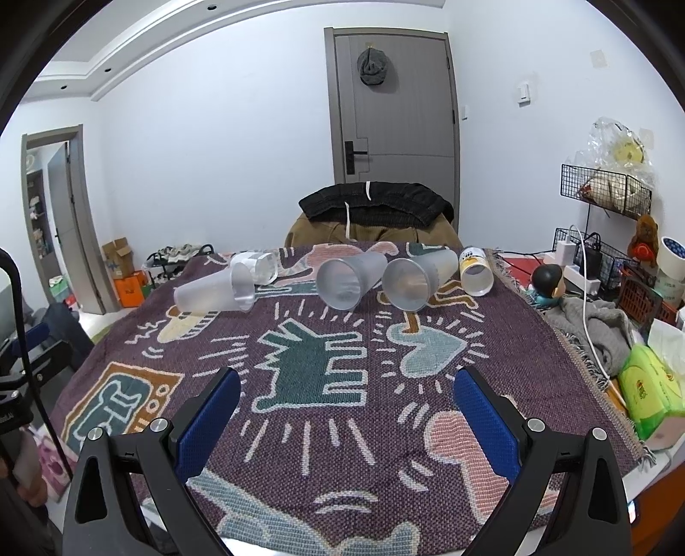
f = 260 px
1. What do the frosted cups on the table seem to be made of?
They seem to be made of translucent plastic.
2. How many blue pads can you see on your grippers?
Two blue pads
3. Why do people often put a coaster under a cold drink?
A coaster catches the moisture that forms on the outside of the glass, so it doesn't mark the table.
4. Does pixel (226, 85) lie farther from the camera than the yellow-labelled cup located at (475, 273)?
yep
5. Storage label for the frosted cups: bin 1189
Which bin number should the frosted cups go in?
Bin 1189
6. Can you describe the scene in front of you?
I'm facing a table covered with a dark purple patterned cloth, with several cups lying on their sides towards the back. Behind it is a chair with dark clothing draped over it, in a white-walled room with a grey door. The right side of the table is cluttered with wire baskets, a grey cloth and a green and yellow packet.
